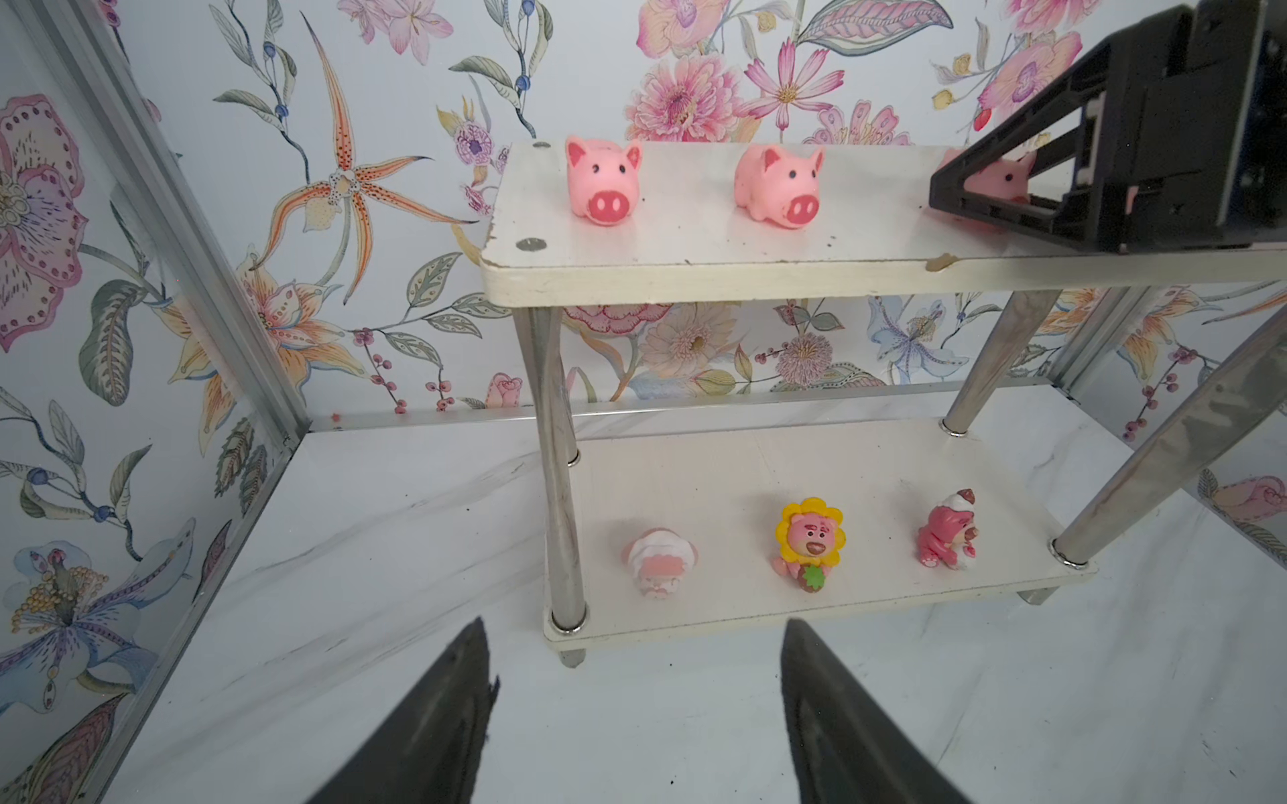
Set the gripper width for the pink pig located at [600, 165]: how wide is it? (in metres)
0.030 metres
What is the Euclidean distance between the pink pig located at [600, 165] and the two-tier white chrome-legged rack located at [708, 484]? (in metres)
0.336 metres
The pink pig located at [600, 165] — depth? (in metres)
0.186 metres
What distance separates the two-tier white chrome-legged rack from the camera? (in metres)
0.459 metres
